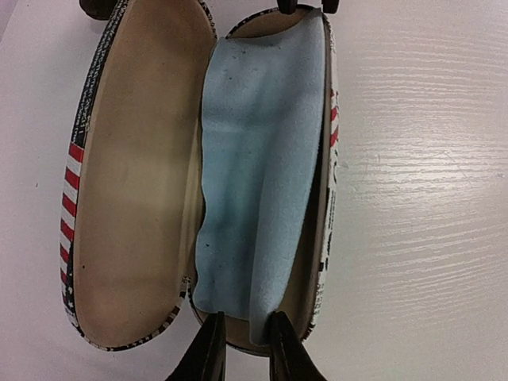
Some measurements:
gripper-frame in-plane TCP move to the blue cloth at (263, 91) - 0.8 centimeters to the right, 7.6 centimeters up.
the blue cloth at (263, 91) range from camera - 11.4 centimeters.
